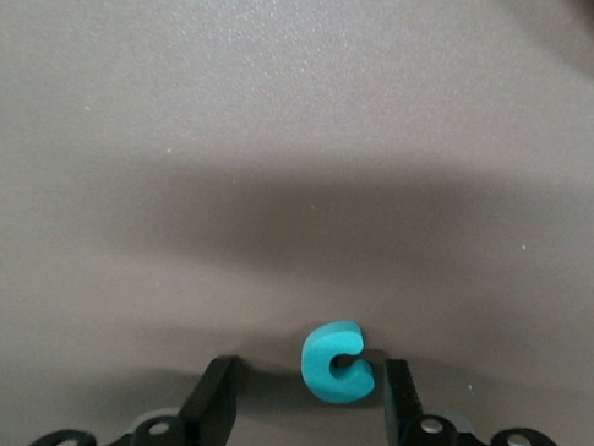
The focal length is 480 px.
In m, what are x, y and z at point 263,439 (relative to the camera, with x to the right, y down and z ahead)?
(-0.011, 0.074, 0.167)

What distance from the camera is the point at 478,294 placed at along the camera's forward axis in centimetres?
15.2

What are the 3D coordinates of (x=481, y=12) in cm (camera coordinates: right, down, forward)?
(5.4, -6.2, 13.2)

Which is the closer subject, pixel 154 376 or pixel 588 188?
pixel 588 188

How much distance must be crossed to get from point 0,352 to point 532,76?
0.190 m

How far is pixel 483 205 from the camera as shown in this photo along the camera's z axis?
5.71 inches

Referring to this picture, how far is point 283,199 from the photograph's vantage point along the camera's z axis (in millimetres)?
148

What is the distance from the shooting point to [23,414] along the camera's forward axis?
169mm

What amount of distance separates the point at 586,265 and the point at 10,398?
19.6 centimetres

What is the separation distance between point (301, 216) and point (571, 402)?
0.375ft

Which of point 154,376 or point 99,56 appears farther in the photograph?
point 154,376

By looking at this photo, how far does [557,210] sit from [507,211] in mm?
16

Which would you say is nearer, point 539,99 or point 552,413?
point 539,99

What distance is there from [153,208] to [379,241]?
0.071m

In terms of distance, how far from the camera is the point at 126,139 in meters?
0.146

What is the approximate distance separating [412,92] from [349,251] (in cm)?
5.3

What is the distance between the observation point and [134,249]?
15.4 cm

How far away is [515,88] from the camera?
5.38 inches

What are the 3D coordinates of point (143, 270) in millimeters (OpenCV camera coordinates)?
(-48, 15, 155)

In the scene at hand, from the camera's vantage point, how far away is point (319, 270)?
0.152 m

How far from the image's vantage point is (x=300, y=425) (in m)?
0.166
